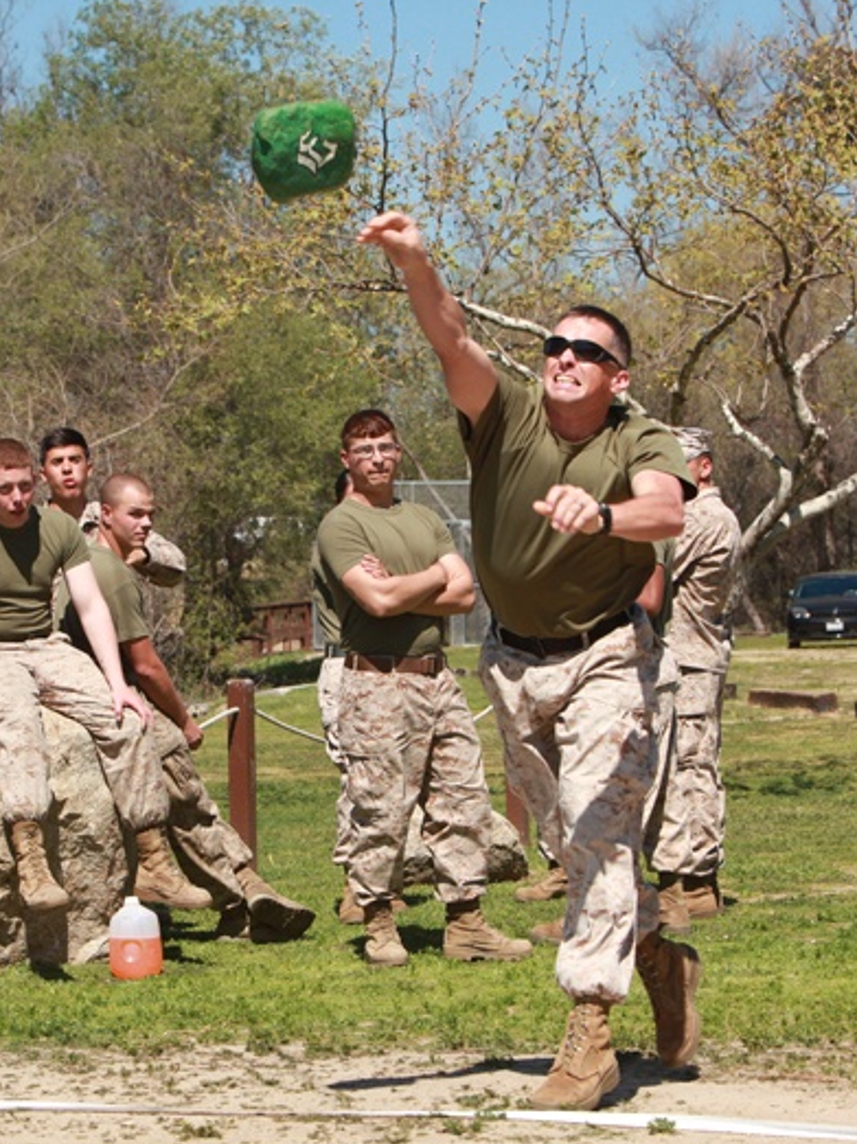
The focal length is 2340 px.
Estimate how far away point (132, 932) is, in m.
9.086
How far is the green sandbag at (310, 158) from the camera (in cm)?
644.9
